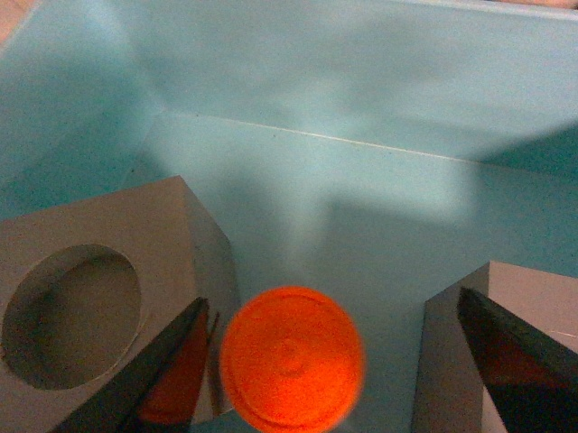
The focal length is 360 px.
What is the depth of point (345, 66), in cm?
19.3
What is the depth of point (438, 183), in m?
0.230
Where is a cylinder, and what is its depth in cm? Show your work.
Position in the image: (291, 354)
Edge pixels: (219, 359), (364, 359)
Size in pixels = 364 - 219 = 145 px
Physical size ≈ 4.5 cm
Distance = focal length × physical size / size in pixels = 360 × 4.5 / 145 = 11.2 cm
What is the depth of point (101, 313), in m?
0.133
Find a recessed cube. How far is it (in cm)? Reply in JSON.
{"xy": [91, 289], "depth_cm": 13.7}
